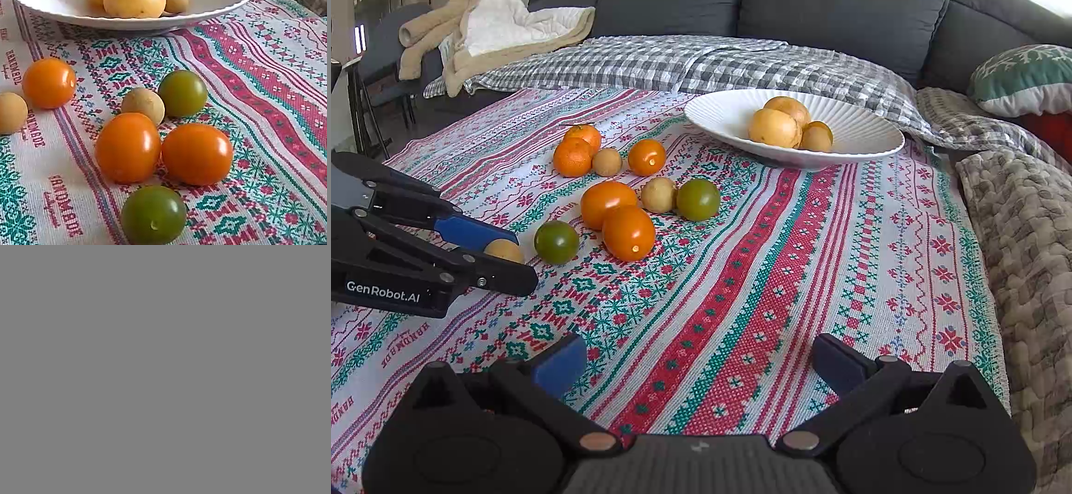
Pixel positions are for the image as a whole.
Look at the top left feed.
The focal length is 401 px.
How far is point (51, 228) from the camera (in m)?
0.186
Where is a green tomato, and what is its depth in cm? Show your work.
Position in the image: (153, 215)
Opposite edges: (122, 226), (185, 205)
Span in the image = √((185 - 122)² + (226 - 205)²) = 66 px
True span ≈ 2.9 cm
Distance = focal length × true span / span in the image = 401 × 2.9 / 66 = 17.6 cm
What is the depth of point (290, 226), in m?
0.180
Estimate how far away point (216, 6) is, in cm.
31.6
